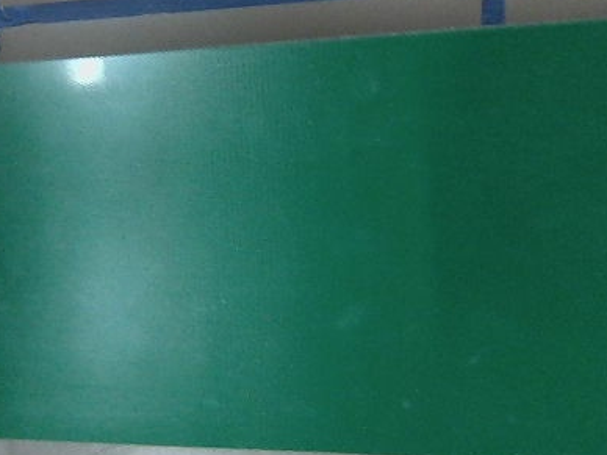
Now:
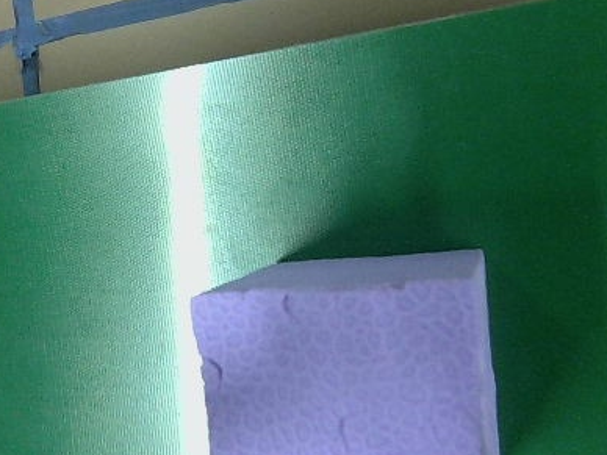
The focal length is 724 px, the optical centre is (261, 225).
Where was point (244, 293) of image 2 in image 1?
moved
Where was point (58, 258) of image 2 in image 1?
[13, 199]
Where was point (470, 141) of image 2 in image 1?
[345, 132]
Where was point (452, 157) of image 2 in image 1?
[332, 142]
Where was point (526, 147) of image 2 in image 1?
[384, 140]
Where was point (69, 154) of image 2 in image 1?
[33, 114]
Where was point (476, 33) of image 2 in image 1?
[356, 54]
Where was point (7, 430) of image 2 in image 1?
out of view
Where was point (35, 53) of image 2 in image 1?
out of view
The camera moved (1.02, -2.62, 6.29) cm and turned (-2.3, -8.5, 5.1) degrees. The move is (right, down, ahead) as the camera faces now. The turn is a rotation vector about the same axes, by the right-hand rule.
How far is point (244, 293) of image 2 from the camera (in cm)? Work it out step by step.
Same point in image 1: it moved, so can't triangulate
Depth ≈ 15.6 cm
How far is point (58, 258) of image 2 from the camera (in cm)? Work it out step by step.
Same point in image 1: (13, 199)
Lens distortion: small
Without the rotation = (13, 199) rotated by (2.3, 8.5, -5.1) degrees = (125, 188)
Shift in y = 188 - 258 = -70 px
Pixels from centre = 188 - 225 = -37 px
Depth = (focal length * move down - pixels from centre * move ahead) / shift = (724 * (-2.62) - (-37) * 6.29) / (-70) = (-1896.88 - (-232.73)) / (-70) = -1664.15 / (-70) = 23.8 cm
